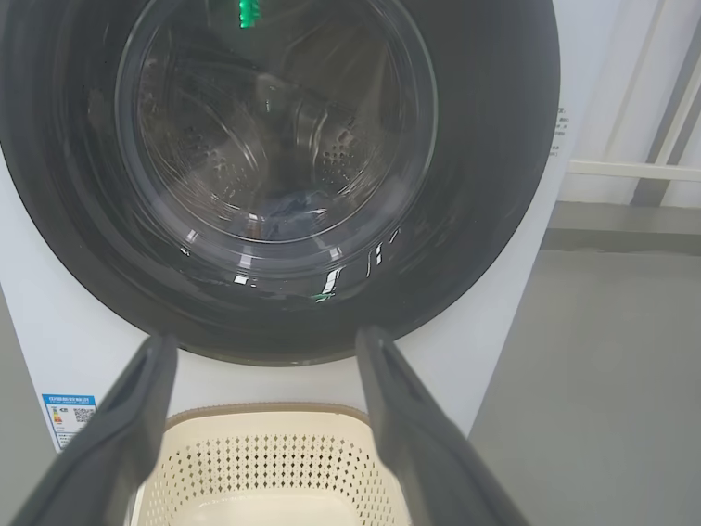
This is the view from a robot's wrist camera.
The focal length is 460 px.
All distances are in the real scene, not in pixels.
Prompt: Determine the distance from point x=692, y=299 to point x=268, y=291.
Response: around 45.6 inches

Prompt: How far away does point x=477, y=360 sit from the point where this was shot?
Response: around 22.7 inches

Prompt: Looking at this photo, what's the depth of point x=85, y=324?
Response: around 18.1 inches

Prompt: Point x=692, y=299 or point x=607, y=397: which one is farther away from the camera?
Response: point x=692, y=299

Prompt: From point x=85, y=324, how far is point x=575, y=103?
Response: around 21.3 inches

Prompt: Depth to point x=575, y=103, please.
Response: around 17.7 inches

